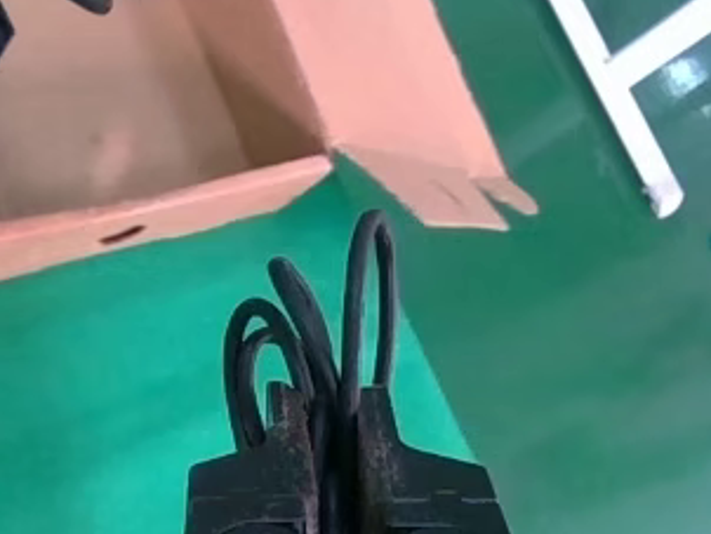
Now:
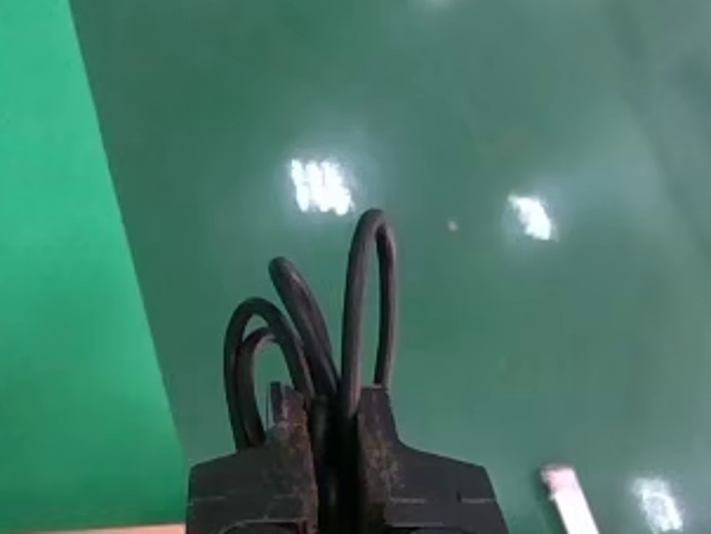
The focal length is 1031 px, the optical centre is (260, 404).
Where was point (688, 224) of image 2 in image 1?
out of view
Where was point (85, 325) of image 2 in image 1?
out of view
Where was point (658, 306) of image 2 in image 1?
out of view
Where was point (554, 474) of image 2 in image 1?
out of view
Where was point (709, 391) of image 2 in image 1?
out of view
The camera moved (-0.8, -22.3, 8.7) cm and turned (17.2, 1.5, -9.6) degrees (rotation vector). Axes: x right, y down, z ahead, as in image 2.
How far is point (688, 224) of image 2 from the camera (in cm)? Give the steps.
In image 1: out of view, so can't triangulate
Estimated depth ≈ 241.5 cm
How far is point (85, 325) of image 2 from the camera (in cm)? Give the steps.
In image 1: out of view, so can't triangulate
Estimated depth ≈ 49.6 cm
